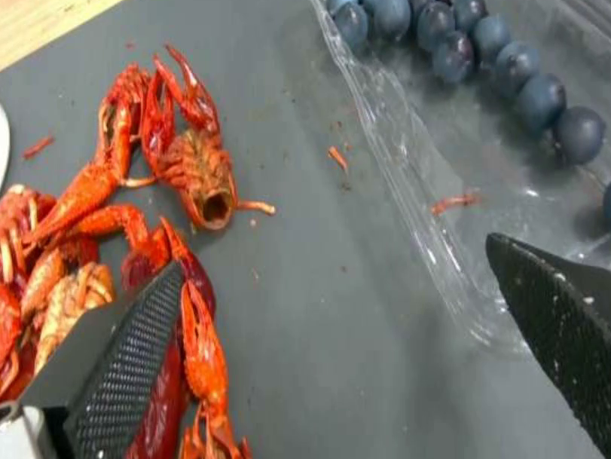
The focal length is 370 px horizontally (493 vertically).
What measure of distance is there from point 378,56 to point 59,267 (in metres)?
0.185

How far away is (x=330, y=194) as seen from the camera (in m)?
0.181

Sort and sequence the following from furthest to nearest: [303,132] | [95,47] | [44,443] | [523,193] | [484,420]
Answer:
[95,47] → [303,132] → [523,193] → [484,420] → [44,443]

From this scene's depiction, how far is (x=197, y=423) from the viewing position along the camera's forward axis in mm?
131

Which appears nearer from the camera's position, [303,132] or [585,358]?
[585,358]

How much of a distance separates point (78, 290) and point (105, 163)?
75 millimetres

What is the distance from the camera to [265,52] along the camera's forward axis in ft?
0.776

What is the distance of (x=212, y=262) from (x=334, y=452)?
0.287 feet

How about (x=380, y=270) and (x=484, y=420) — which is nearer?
(x=484, y=420)

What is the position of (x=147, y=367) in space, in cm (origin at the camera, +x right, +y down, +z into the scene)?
(-4.3, 2.8, 9.7)

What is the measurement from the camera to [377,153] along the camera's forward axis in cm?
18.4

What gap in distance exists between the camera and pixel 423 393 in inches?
5.34

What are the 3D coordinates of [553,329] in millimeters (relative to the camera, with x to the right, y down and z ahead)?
(61, 18, 90)

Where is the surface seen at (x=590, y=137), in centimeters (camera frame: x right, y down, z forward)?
(11.6, -2.8, 14.9)

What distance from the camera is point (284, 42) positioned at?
236mm

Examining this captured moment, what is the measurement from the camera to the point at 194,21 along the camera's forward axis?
272 mm

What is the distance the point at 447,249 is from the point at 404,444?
6.2 cm

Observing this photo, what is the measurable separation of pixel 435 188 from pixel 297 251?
0.066 m

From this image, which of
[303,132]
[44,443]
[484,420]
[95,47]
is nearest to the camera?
[44,443]

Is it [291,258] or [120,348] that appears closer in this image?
[120,348]

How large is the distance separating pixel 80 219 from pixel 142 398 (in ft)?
0.402

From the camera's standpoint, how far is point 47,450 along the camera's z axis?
6.6 centimetres

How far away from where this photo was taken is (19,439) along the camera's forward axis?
0.204 feet
